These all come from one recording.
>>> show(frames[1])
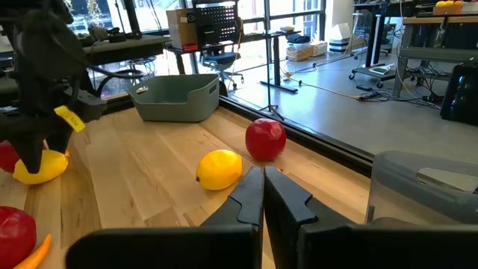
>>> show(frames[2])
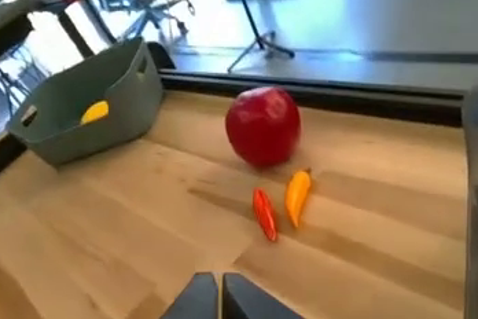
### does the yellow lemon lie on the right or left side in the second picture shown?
Left

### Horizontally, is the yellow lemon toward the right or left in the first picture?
Left

